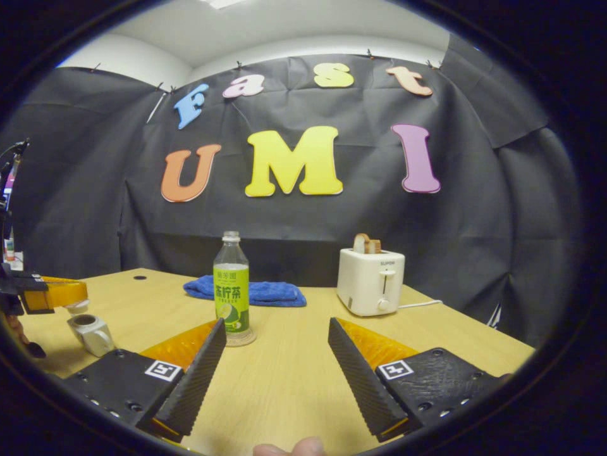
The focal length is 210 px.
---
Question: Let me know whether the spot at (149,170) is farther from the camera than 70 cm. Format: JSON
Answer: {"estimate": true}

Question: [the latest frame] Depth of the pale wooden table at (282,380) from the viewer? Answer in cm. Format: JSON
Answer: {"estimate_cm": 19.8}

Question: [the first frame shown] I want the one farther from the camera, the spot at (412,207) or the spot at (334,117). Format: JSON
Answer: {"estimate": "spot at (334,117)"}

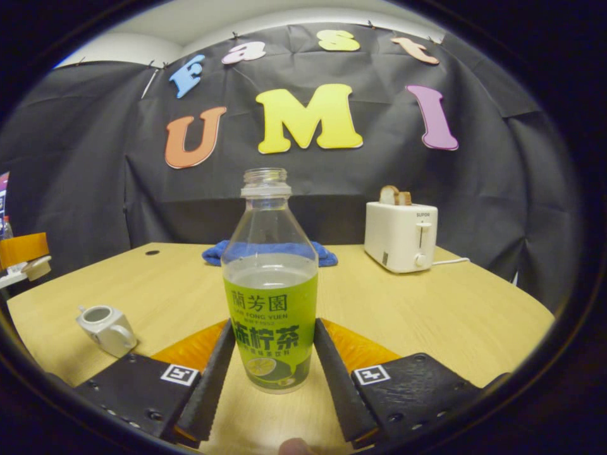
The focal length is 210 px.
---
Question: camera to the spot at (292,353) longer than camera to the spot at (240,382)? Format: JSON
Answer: {"estimate": false}

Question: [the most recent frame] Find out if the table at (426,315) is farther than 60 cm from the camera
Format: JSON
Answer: {"estimate": false}

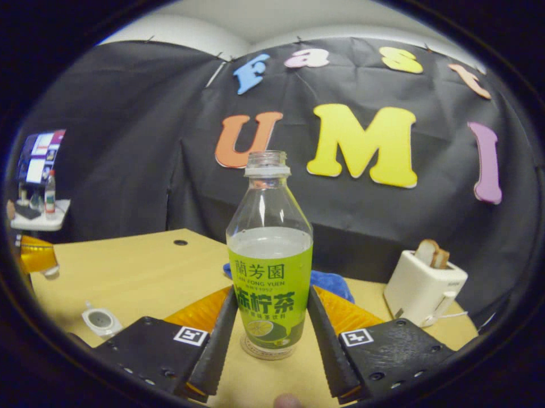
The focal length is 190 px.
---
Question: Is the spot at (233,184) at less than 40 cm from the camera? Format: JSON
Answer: {"estimate": false}

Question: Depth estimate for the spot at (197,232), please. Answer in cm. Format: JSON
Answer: {"estimate_cm": 83.7}

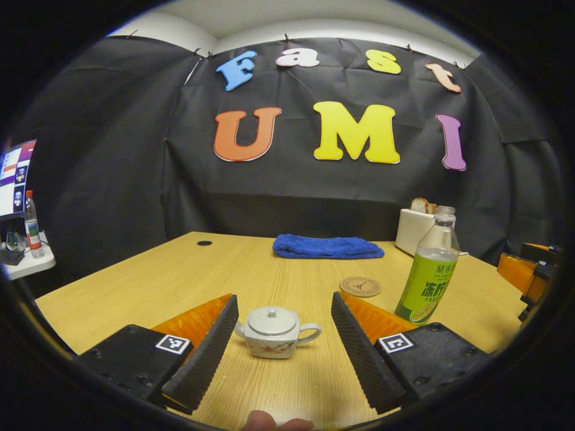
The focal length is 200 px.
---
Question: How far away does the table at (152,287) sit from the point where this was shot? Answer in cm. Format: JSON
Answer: {"estimate_cm": 28.1}

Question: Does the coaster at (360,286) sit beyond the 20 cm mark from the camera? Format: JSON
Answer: {"estimate": true}

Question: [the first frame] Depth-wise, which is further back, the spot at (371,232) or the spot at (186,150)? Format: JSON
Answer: {"estimate": "spot at (186,150)"}

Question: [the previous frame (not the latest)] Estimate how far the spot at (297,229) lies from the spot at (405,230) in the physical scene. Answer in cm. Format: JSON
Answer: {"estimate_cm": 47.1}

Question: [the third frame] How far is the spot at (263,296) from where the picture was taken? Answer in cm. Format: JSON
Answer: {"estimate_cm": 10.0}

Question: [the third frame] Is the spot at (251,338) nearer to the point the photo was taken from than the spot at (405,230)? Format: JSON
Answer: {"estimate": true}

